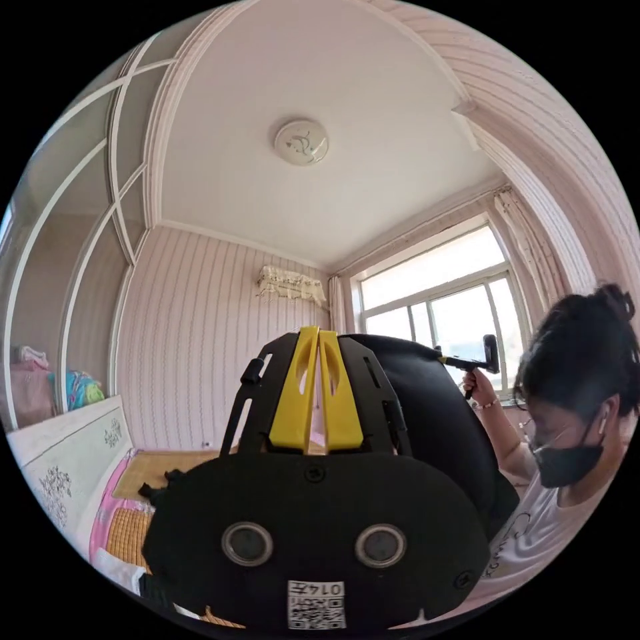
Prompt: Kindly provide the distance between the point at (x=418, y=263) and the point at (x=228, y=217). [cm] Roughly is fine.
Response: 256 centimeters

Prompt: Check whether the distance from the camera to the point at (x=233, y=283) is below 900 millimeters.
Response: No

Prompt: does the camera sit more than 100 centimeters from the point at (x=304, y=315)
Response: Yes

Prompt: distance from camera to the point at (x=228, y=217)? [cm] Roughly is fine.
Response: 184 centimeters

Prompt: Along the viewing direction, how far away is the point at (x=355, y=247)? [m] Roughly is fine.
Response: 2.72 meters

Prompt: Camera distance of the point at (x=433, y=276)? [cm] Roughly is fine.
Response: 216 centimeters

